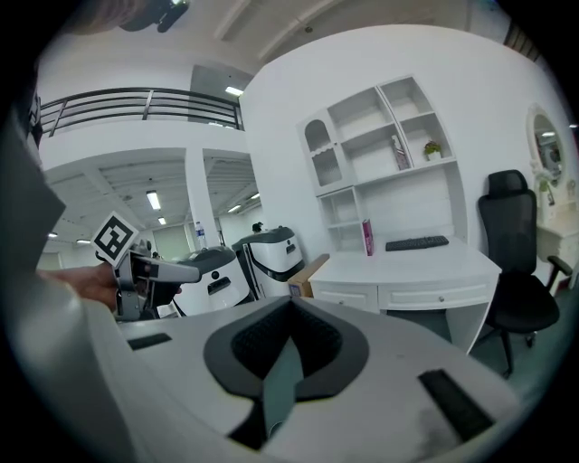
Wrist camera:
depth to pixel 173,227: 500 centimeters.
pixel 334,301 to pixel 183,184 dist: 367 centimeters.
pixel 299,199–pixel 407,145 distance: 118 centimeters.
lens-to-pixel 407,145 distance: 62 centimeters.
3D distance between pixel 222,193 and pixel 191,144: 301 centimeters.
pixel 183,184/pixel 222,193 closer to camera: Pixel 183,184.
